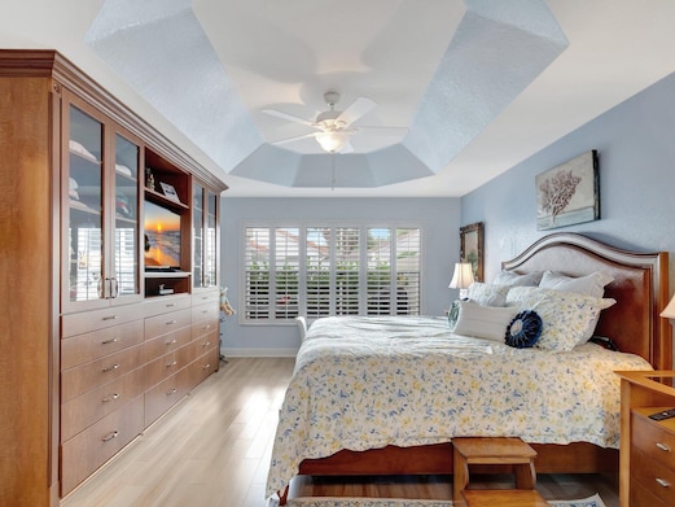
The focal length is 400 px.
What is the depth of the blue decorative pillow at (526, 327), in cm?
267.2
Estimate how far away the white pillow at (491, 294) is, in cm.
359.8
